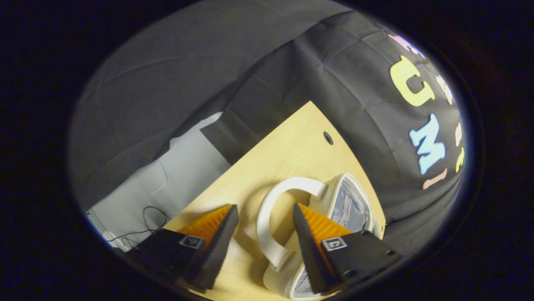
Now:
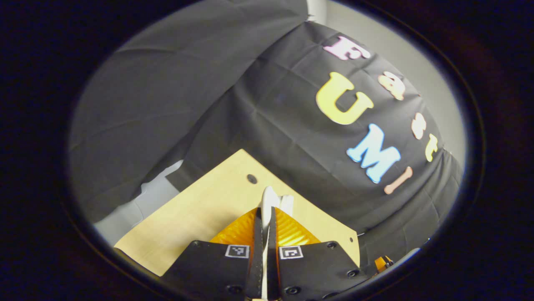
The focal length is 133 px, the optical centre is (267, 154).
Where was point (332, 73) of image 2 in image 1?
[402, 56]
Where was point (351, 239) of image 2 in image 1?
[382, 227]
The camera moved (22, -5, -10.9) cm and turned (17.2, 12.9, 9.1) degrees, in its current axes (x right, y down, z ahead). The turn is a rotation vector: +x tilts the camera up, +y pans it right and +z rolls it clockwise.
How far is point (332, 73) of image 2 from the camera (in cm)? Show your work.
In image 1: (402, 56)
Lens distortion: too large to triangulate
Depth by eye ~ 73.2 cm
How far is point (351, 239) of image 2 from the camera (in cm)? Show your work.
In image 1: (382, 227)
Lens distortion: too large to triangulate
Depth by eye ~ 67.8 cm
